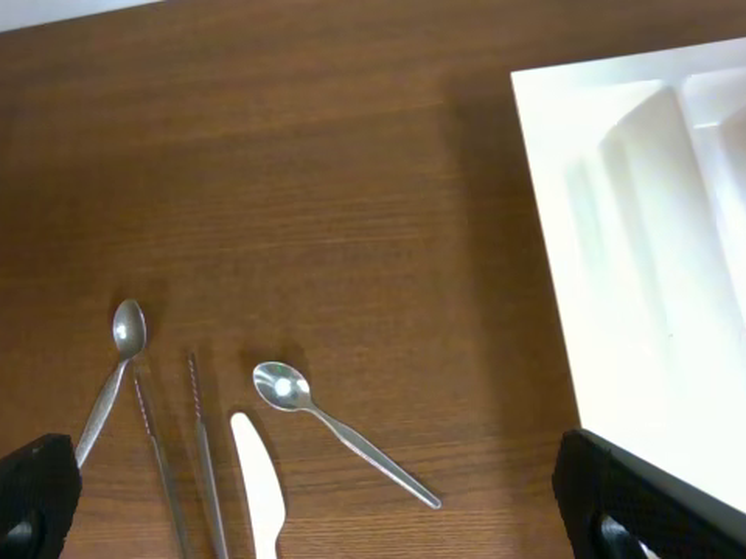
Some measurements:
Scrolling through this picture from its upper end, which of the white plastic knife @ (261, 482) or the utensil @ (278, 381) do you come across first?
the utensil
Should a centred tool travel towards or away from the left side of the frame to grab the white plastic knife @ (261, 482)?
towards
